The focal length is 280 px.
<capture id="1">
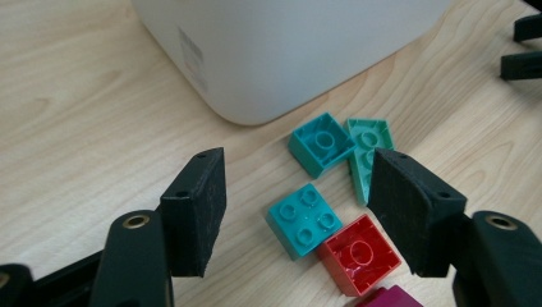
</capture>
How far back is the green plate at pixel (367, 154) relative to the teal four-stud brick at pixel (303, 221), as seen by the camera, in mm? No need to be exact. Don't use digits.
Thirty-five millimetres.

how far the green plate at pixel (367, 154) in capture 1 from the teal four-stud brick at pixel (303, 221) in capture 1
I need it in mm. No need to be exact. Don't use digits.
Seventy-one millimetres.

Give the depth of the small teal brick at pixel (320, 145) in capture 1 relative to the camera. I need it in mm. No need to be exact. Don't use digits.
One hundred eighty-nine millimetres.

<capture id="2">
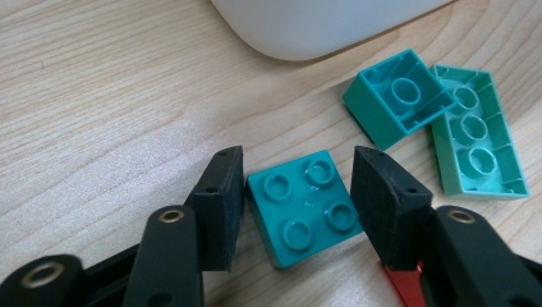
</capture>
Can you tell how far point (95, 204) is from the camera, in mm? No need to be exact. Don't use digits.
One hundred millimetres.

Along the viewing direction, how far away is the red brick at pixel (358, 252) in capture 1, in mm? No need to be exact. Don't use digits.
One hundred fifty-five millimetres.

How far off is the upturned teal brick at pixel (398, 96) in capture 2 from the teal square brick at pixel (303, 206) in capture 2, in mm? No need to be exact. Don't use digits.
Sixty-five millimetres.

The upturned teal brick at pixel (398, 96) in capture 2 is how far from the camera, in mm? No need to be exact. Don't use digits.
One hundred twenty-one millimetres.

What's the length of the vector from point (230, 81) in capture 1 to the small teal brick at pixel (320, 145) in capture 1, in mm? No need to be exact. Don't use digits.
Seventy-five millimetres.

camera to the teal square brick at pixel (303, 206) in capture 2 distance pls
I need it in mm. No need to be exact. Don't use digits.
One hundred four millimetres.

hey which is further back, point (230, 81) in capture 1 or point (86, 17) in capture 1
Point (86, 17) in capture 1.

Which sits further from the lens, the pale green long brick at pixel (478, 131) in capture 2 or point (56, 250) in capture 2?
The pale green long brick at pixel (478, 131) in capture 2.

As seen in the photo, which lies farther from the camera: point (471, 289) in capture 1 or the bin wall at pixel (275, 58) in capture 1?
The bin wall at pixel (275, 58) in capture 1.

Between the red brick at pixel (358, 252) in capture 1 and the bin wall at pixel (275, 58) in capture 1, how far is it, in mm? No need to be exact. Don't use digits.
One hundred fourteen millimetres.

